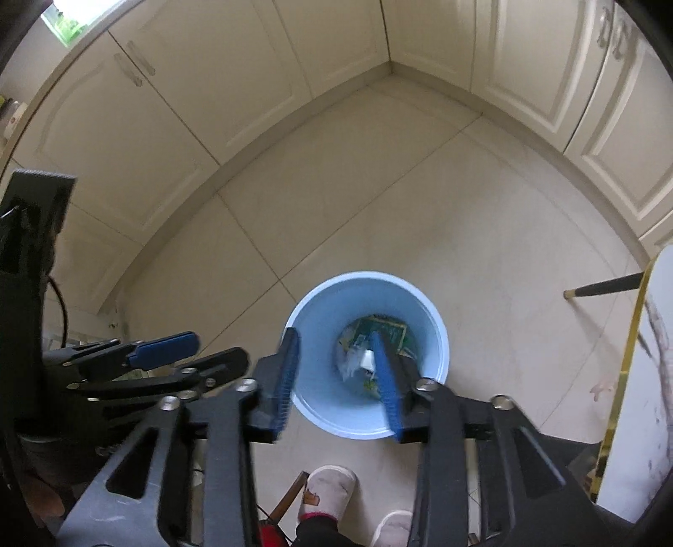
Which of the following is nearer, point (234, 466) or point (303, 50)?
point (234, 466)

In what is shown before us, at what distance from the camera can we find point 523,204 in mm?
549

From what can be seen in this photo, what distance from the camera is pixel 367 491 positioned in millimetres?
405

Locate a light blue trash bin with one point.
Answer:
(311,378)

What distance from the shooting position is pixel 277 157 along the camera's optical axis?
0.83 m

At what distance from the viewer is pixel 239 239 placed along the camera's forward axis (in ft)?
2.38

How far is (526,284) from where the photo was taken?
48.7 cm

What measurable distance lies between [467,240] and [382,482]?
59.0 cm

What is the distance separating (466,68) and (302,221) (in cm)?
78.6

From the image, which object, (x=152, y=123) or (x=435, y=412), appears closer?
(x=435, y=412)

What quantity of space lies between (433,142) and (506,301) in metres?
0.52

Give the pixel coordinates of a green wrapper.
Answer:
[383, 327]

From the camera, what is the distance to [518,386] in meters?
0.42

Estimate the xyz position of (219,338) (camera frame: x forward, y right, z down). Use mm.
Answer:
(628, -301, 184)

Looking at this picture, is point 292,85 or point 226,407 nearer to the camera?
point 226,407

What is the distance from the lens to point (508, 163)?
0.60m

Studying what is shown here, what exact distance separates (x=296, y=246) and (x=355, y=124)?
49.2 centimetres

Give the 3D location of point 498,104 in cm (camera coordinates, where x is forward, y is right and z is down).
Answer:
(61.7, 56.8, -56.7)

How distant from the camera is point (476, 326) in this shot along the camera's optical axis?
49.7 cm
